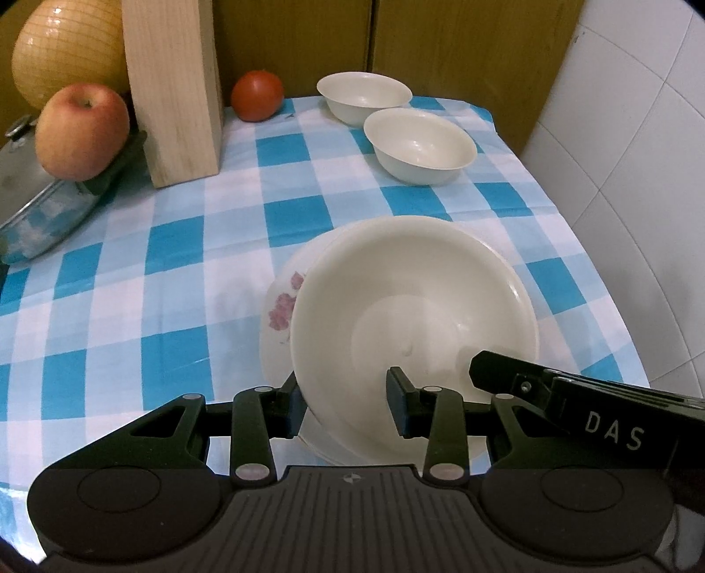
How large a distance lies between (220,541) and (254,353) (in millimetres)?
180

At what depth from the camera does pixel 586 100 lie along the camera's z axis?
1.277ft

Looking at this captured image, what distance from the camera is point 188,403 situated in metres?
0.090

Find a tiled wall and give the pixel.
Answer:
[638,176]

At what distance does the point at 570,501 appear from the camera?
44 mm

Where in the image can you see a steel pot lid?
[36,190]

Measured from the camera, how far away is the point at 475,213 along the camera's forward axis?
1.004 feet

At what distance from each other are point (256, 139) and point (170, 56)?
15.3 cm

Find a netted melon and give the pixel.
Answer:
[66, 48]

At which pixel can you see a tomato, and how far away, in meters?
(258, 94), 0.322 meters

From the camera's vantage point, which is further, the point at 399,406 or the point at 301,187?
the point at 301,187

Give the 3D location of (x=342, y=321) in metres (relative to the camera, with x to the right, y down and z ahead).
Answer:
(-0.005, 0.010, 0.160)

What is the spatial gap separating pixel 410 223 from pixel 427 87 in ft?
1.355

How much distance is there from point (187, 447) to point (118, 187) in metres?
0.353

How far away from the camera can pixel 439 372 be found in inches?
6.54

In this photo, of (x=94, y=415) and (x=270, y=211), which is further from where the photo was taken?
(x=270, y=211)

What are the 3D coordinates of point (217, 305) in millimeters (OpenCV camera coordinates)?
(-101, 4, 229)

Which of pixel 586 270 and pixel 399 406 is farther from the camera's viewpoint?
pixel 586 270

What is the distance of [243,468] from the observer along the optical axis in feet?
0.203

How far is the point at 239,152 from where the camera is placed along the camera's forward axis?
1.058 ft

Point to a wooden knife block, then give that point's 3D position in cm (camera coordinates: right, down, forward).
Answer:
[174,88], at (-16.1, -19.0, 21.7)

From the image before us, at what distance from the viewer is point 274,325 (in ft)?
0.653

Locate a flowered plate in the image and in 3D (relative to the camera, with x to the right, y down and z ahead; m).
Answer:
(282, 308), at (-0.045, 0.005, 0.202)
